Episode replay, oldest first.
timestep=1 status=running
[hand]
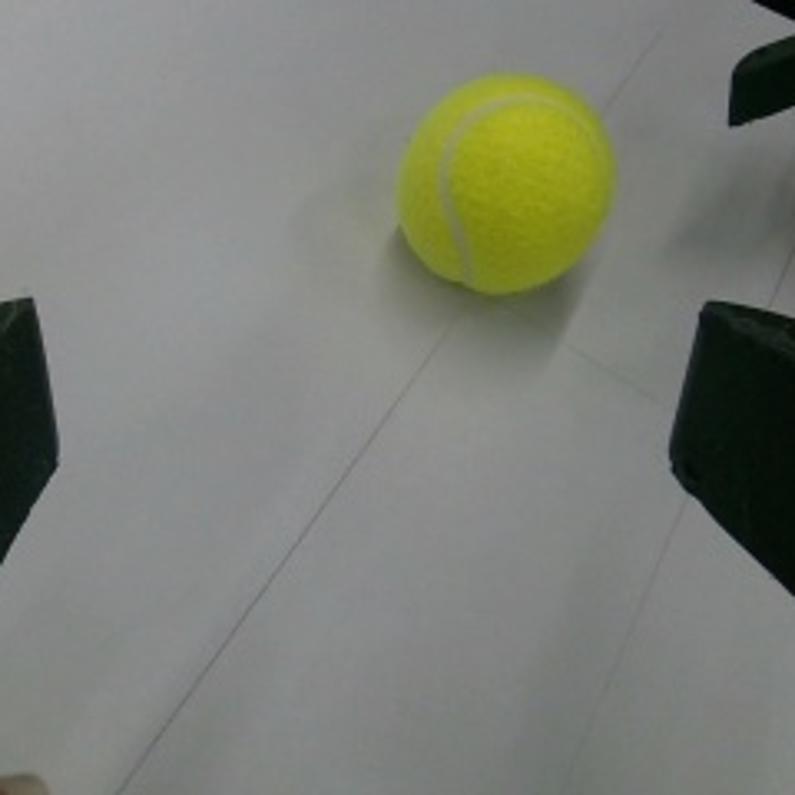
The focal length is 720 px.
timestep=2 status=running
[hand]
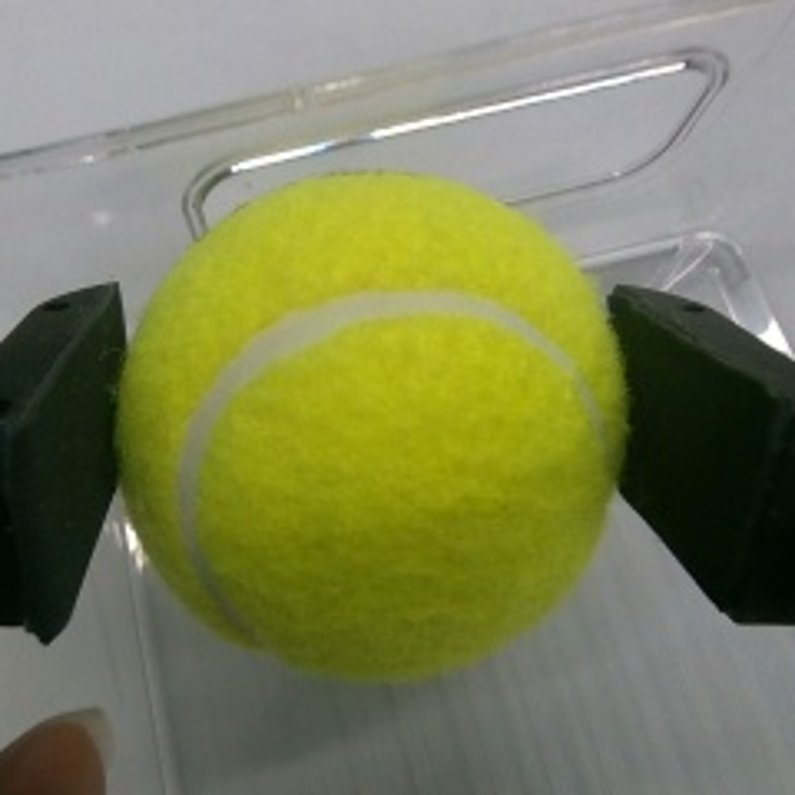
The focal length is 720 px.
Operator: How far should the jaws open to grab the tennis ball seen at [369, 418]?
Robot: 67 mm
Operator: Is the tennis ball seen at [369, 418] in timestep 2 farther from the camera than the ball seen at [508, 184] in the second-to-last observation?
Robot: no
